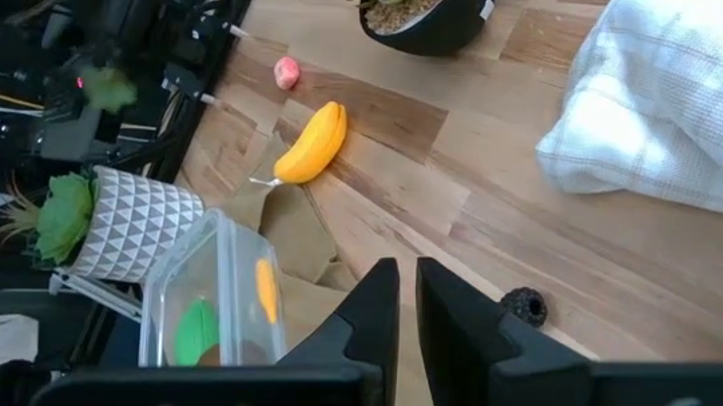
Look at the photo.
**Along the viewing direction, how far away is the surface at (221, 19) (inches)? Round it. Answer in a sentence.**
The surface at (221, 19) is at a depth of 25 inches.

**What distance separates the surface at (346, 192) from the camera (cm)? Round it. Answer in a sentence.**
Measured from the camera, the surface at (346, 192) is 37 centimeters away.

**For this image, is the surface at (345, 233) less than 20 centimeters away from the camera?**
no

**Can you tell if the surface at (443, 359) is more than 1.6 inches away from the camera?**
yes

